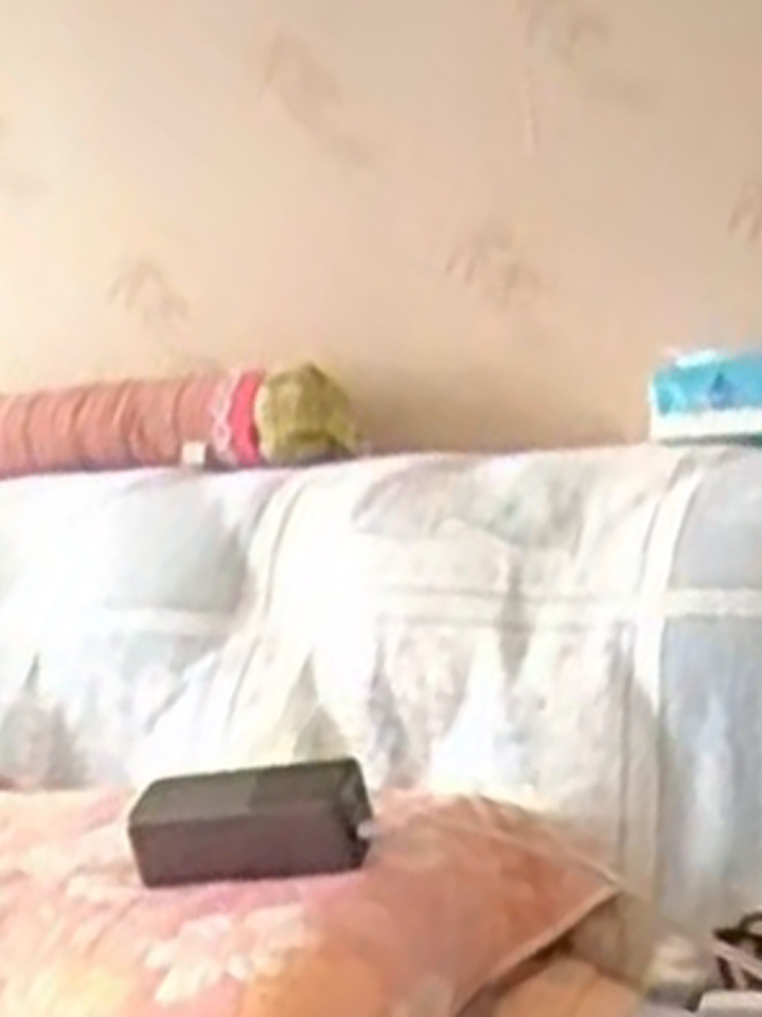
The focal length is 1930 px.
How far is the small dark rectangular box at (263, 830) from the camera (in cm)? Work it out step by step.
Edge pixels: (128, 837), (371, 811)
Real size ≈ 13.8 cm
Size in the image = √((371 − 128)² + (837 − 811)²) = 244 px
Depth = focal length × real size / size in the image = 1930 × 13.8 / 244 = 109.2 cm
